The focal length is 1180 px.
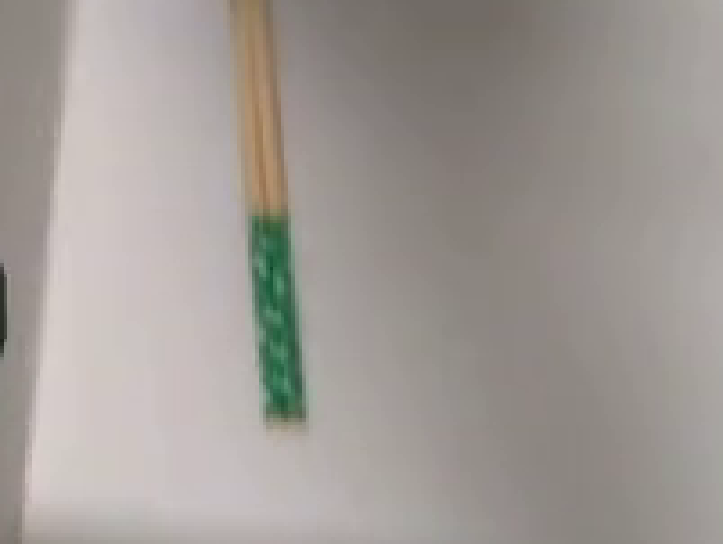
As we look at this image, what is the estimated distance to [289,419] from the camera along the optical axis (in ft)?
1.359

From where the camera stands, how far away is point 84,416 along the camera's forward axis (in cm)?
42.3

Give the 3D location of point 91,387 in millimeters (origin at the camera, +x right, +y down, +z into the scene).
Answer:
(-96, 41, 423)

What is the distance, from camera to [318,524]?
1.348ft

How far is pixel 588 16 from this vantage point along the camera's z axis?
40.4cm

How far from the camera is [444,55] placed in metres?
0.413

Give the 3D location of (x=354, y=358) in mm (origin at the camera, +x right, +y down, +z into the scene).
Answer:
(-2, 30, 413)

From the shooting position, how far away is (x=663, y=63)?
1.313ft

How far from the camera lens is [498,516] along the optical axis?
40.2 cm

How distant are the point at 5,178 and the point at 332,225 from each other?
4.38 inches

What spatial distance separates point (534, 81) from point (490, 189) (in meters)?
0.040

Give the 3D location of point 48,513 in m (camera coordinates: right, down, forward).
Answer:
(-0.112, 0.087, 0.421)

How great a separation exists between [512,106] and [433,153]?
1.24 inches

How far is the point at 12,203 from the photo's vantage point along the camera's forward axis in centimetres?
39.3

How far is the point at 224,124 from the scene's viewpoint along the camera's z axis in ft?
1.390
